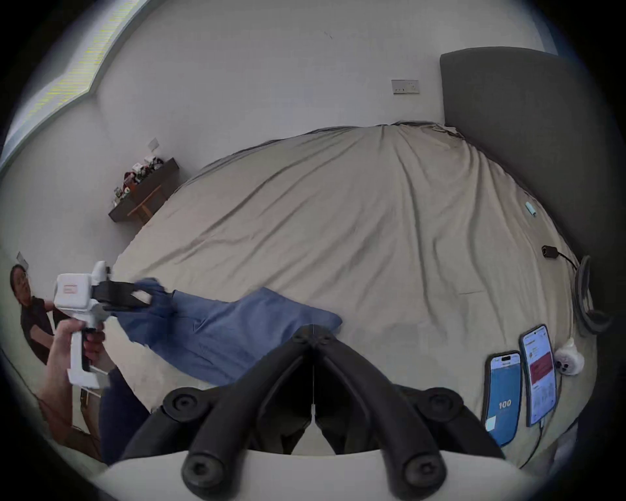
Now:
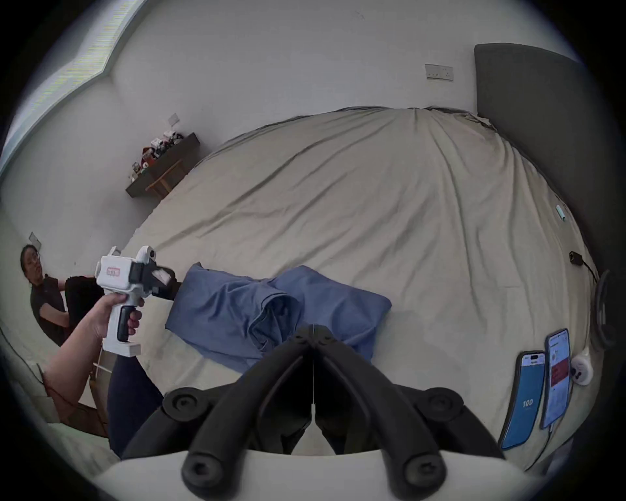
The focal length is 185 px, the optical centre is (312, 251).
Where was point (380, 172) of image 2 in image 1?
[341, 193]
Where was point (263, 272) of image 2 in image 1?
[232, 295]
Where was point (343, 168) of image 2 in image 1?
[307, 193]
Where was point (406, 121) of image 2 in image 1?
[373, 139]
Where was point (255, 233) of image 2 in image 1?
[225, 260]
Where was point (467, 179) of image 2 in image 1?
[427, 191]
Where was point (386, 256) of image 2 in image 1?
[341, 275]
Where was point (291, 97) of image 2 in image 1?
[264, 122]
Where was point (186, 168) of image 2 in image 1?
[166, 193]
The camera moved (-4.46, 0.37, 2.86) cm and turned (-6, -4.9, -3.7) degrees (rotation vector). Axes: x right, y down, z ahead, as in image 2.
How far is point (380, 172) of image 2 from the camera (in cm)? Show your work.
Match in image 1: (341, 193)
Lens distortion: too large to triangulate
Depth ~ 43.0 cm
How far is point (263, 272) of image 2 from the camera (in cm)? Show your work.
Match in image 1: (232, 295)
Lens distortion: too large to triangulate
Depth ~ 33.1 cm
